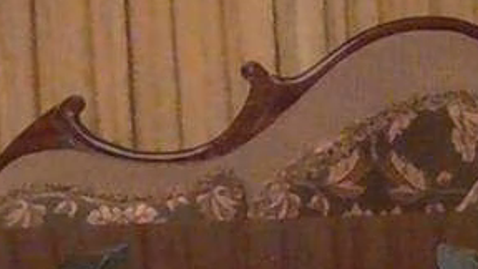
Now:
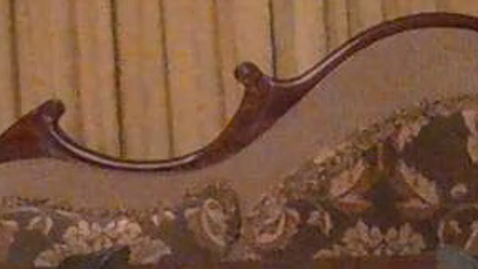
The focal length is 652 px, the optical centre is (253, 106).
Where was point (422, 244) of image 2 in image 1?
[410, 226]
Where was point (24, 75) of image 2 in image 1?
[43, 74]
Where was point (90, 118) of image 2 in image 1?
[106, 113]
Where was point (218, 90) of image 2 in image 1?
[225, 87]
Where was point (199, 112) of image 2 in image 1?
[208, 107]
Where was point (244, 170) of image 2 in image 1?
[250, 160]
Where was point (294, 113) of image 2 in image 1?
[296, 108]
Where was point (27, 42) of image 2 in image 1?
[47, 42]
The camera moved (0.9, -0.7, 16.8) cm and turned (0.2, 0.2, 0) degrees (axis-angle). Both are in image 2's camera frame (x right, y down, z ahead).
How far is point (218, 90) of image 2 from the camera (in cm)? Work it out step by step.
In image 1: (225, 87)
Lens distortion: small
With the camera's turn undone = (225, 87) rotated by (-0.2, -0.2, 0) degrees = (223, 89)
Disparity in x = 223 - 218 = 5 px, too small to triangulate
Estimated depth ≈ 234.9 cm
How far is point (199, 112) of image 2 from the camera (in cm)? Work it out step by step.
In image 1: (208, 107)
Lens distortion: small
With the camera's turn undone = (208, 107) rotated by (-0.2, -0.2, 0) degrees = (206, 109)
Disparity in x = 206 - 199 = 7 px, too small to triangulate
Estimated depth ≈ 236.6 cm
